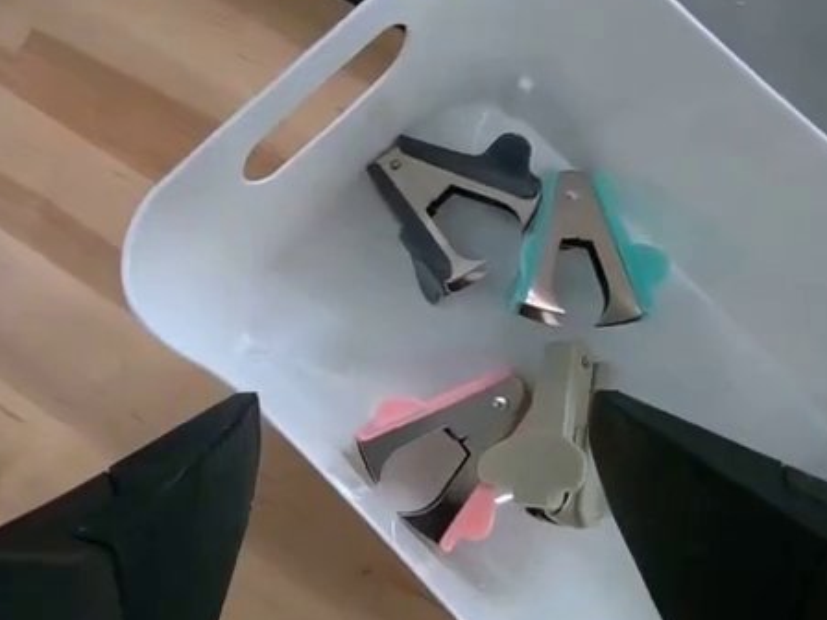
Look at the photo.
Input: Measure the gap from the fingertips to the silvery stapler remover seen at (423, 172).
Output: Estimated at 4.2 in.
Input: With respect to the gripper, is the white bin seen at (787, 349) located on the left or on the right?
Output: My answer: right.
Input: how far in front of the tool tip is the white bin, along the approach
Output: Approx. 3.0 in.
